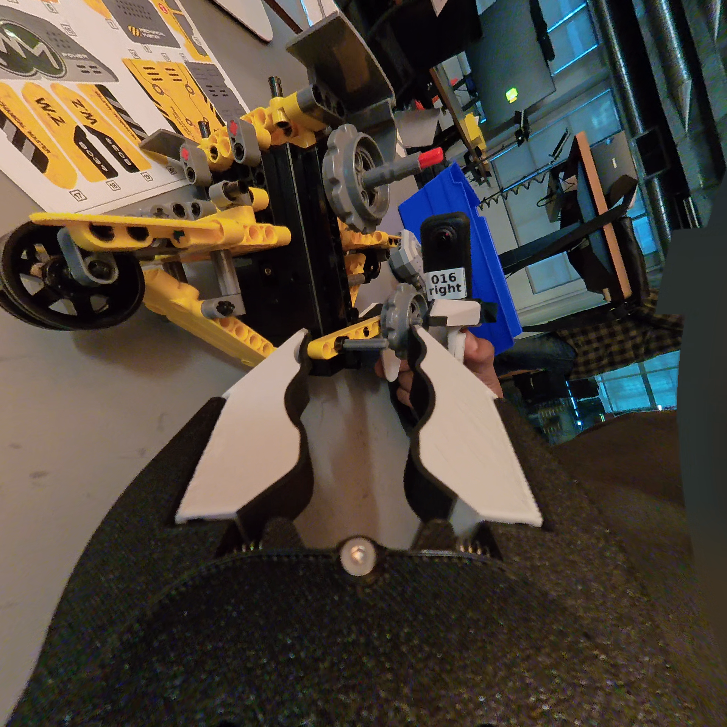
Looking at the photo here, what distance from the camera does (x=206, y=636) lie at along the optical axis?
0.043m

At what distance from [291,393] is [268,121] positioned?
0.381ft

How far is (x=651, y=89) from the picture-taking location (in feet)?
13.015

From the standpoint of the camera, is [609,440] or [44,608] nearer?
[44,608]

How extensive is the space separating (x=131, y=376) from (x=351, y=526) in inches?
6.60

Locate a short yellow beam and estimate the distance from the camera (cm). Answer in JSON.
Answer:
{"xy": [323, 348], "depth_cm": 13.3}

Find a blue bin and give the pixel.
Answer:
(475,219)

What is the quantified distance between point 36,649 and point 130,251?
124mm

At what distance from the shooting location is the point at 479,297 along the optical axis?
45.3 cm

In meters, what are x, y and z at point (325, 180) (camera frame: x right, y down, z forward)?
(-0.015, -0.073, 0.121)

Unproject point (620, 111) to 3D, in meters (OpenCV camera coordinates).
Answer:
(3.675, -3.593, 4.356)

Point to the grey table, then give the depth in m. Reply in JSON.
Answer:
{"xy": [78, 413], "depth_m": 0.114}

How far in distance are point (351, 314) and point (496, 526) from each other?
0.117m

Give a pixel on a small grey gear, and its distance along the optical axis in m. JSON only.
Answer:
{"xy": [401, 318], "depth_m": 0.143}

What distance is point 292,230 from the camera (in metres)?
0.129

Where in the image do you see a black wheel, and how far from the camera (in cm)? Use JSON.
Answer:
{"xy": [67, 275], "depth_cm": 8.7}

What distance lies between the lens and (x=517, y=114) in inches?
129.82

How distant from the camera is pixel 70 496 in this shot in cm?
10.7

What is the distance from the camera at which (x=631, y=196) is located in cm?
127.9

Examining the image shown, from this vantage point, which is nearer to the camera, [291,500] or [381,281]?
[291,500]

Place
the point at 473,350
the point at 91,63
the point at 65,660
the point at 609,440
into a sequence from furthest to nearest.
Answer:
the point at 609,440 > the point at 473,350 > the point at 91,63 > the point at 65,660

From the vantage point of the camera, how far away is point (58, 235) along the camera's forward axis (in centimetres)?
8.2

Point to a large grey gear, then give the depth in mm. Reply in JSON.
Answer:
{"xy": [354, 177], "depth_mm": 117}
